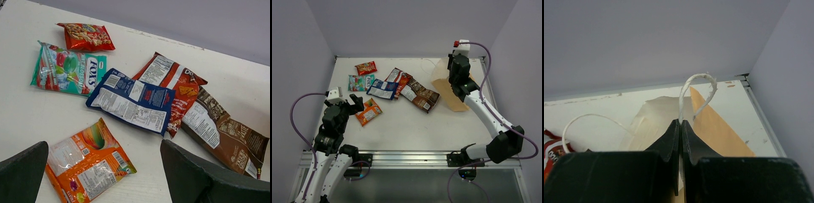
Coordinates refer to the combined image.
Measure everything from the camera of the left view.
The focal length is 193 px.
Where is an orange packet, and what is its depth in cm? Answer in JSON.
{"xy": [87, 166], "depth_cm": 35.5}
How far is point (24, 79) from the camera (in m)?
0.443
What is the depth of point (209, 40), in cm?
69.4
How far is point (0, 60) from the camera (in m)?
0.453
